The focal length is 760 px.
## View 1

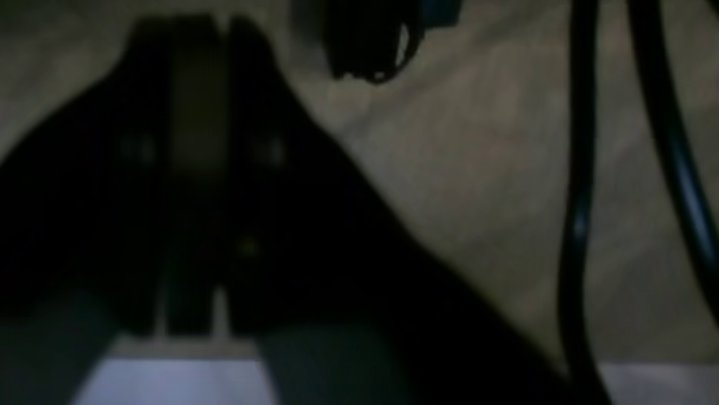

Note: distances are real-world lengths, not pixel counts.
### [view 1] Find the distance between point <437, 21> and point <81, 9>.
Around 323 millimeters

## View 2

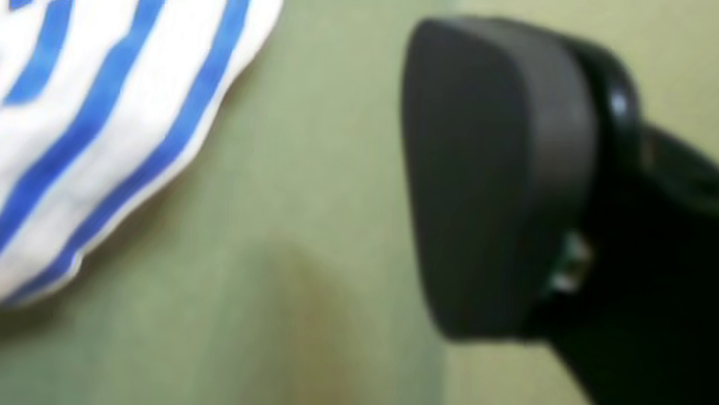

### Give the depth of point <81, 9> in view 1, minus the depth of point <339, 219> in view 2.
489 millimeters

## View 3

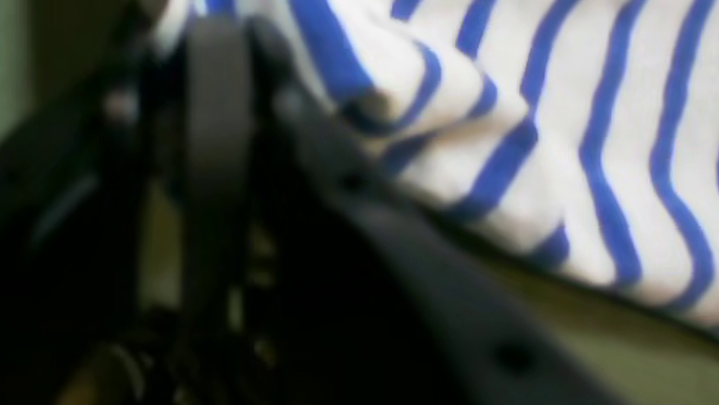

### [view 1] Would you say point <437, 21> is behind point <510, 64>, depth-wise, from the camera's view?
No

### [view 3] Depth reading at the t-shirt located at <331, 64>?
Around 126 millimeters

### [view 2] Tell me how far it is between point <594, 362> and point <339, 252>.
Around 83 millimeters

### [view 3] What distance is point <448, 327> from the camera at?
Around 71 millimeters

